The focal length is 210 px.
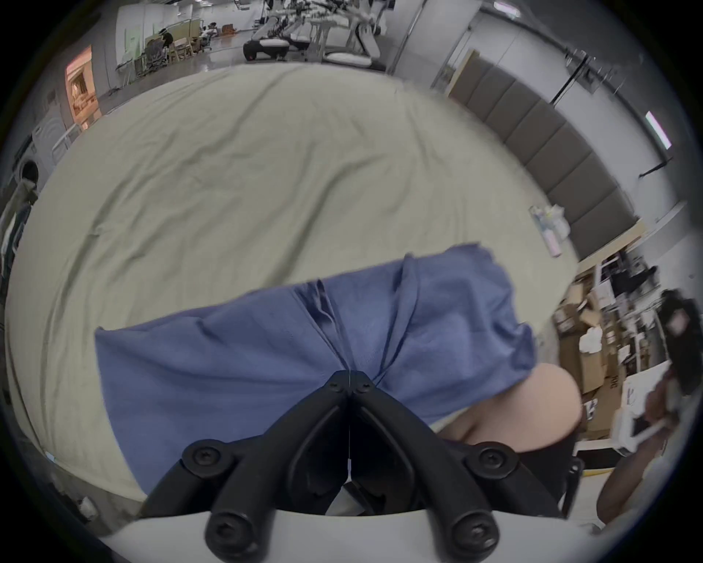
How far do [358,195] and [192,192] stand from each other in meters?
0.20

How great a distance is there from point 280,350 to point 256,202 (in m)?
0.16

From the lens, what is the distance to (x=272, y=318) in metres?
0.14

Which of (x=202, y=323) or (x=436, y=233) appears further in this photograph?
(x=436, y=233)

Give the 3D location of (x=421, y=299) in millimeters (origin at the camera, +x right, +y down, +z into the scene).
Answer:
(61, 15, 175)

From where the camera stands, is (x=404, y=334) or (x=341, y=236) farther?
(x=341, y=236)

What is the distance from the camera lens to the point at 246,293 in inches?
6.28

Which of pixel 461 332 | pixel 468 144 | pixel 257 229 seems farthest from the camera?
pixel 468 144

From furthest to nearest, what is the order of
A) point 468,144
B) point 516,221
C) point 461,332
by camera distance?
point 468,144 → point 516,221 → point 461,332

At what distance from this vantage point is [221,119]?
245 millimetres

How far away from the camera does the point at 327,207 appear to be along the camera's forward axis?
0.22 metres

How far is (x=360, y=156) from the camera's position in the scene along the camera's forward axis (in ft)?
0.91

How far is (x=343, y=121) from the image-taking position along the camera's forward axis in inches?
12.44

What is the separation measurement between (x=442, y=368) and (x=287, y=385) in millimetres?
120

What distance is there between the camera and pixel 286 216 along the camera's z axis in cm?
20.3

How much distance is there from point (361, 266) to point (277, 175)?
0.15 m

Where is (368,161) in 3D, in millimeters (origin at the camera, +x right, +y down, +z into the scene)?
(25, -180, 277)

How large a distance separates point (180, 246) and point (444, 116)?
2.785 ft

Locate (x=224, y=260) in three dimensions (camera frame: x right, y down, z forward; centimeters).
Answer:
(-11.7, -2.0, 16.9)

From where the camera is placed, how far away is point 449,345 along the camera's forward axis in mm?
156

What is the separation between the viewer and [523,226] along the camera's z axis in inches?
15.22

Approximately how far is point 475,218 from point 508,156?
0.70 metres

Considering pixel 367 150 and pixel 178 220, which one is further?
pixel 367 150
